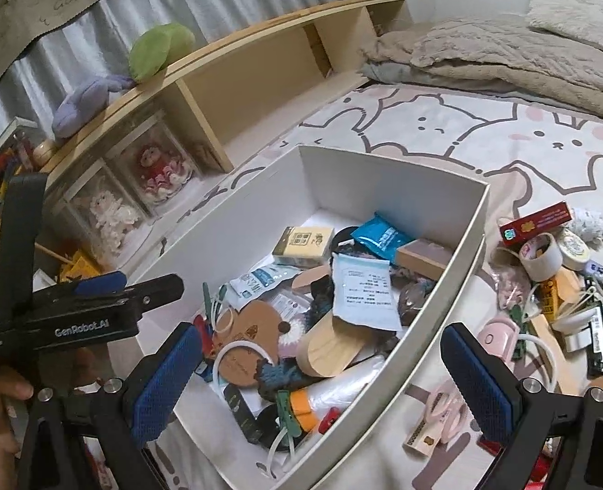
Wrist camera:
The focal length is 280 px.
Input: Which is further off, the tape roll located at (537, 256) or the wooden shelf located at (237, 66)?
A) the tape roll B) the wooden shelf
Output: B
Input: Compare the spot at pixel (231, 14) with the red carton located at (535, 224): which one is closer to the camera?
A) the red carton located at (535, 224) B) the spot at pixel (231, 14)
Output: A
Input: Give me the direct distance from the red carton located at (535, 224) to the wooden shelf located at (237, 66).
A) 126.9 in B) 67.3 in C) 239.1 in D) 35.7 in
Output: D
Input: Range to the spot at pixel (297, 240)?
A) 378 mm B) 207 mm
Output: A
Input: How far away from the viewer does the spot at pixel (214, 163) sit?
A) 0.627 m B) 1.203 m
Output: A
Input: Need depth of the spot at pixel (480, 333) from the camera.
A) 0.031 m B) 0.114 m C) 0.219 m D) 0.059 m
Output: C
